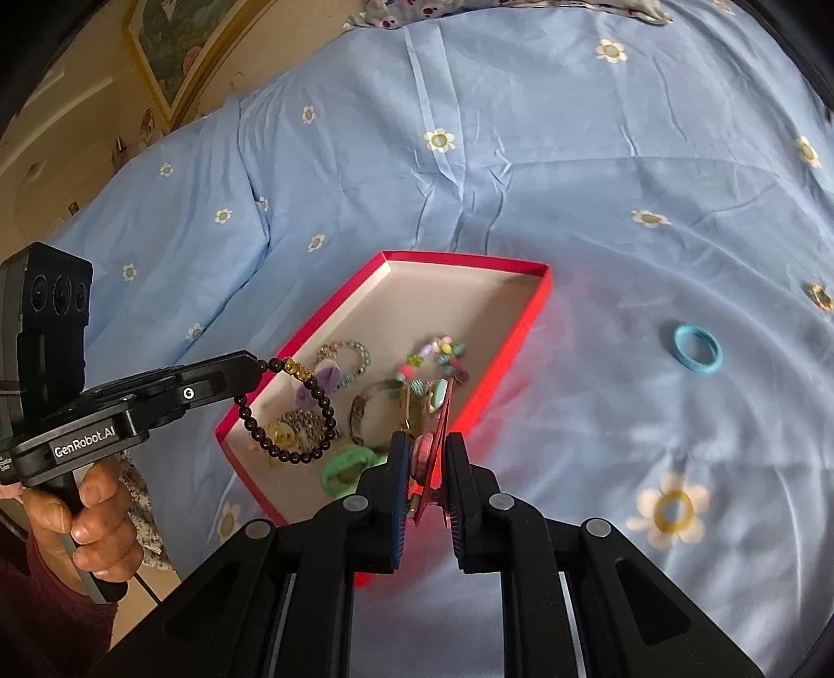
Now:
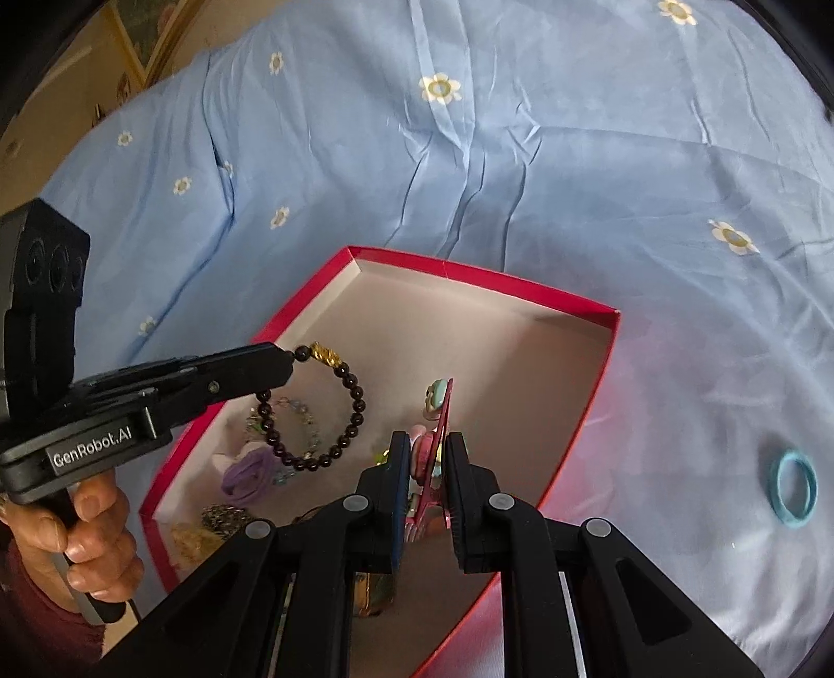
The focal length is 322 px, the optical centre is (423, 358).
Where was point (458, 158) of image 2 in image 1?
[455, 192]
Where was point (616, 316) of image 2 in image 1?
[547, 268]
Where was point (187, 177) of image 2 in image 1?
[227, 208]
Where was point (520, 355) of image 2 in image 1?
[495, 300]
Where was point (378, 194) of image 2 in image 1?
[397, 221]
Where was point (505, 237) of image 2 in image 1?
[487, 241]
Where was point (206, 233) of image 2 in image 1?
[246, 257]
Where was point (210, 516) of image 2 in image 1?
[282, 420]
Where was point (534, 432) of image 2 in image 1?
[503, 335]
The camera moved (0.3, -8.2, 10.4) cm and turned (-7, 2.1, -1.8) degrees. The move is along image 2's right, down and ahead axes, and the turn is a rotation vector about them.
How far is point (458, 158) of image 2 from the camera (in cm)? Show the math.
In image 1: (455, 192)
Lens distortion: too large to triangulate
Estimated depth: about 29.9 cm
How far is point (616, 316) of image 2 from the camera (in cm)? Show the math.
In image 1: (547, 268)
Lens distortion: too large to triangulate
Estimated depth: about 13.9 cm
